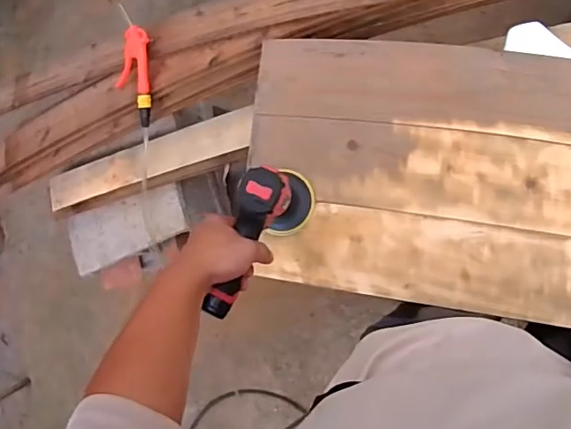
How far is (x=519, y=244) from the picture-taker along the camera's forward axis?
672 mm

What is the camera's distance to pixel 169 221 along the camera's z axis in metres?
1.15

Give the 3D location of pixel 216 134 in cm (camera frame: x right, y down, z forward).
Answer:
(-13.5, -15.6, 105.0)

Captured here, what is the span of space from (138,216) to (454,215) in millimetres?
714

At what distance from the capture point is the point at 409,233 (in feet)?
2.40

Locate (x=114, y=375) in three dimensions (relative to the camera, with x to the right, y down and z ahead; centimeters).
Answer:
(-15.6, 14.2, 45.8)

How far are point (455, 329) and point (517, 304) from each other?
16.4 cm

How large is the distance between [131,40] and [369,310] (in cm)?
94.4

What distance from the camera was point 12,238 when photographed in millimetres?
2107

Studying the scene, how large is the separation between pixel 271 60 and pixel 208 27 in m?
0.19

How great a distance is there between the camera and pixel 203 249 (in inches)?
22.11

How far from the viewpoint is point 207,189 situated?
125.2cm

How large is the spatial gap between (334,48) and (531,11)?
80.1 centimetres

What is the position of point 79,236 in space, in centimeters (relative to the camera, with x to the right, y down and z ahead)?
(-50.3, 4.7, 125.9)

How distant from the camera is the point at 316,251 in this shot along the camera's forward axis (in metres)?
0.79

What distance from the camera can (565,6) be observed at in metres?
1.19

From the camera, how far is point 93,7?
1906mm

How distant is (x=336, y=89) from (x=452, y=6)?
275mm

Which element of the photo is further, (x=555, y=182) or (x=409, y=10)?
(x=409, y=10)

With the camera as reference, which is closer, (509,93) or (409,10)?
(509,93)
